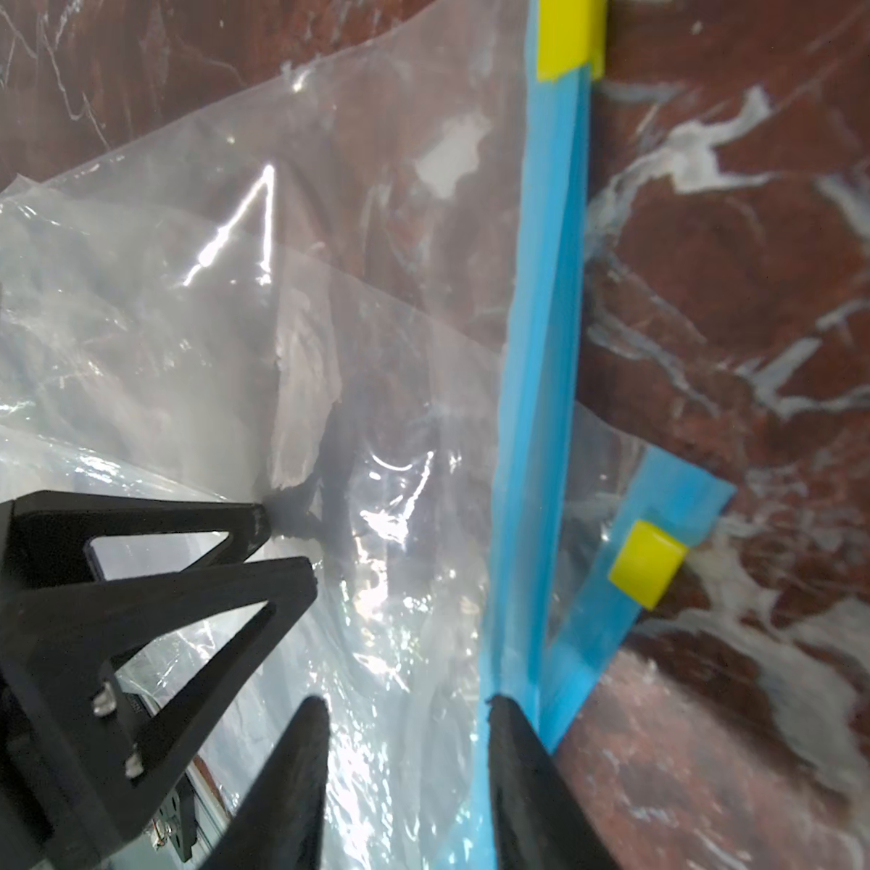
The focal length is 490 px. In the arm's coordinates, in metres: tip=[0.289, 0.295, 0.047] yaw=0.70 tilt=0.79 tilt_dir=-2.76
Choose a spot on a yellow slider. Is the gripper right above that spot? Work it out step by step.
Yellow slider: at (646, 564)
Going straight down, the gripper lands at: (501, 639)
Gap right in the picture ≈ 0.030 m
Gap up in the picture ≈ 0.028 m
Picture right, in the arm's axes = (cos(yaw), sin(yaw)) = (cos(0.70), sin(0.70)) = (0.765, 0.644)
Picture up, in the arm's axes = (-sin(yaw), cos(yaw)) = (-0.644, 0.765)
Move = gap right × picture right + gap up × picture up = 0.030 × (0.765, 0.644) + 0.028 × (-0.644, 0.765) = (0.005, 0.041) m
New position = tip + move = (0.289, 0.295) + (0.005, 0.041) = (0.294, 0.336) m
Length of the move = √(0.005² + 0.041²) = 0.041 m
Lined up (within 0.02 m)? 0.041 ≥ 0.02, so no
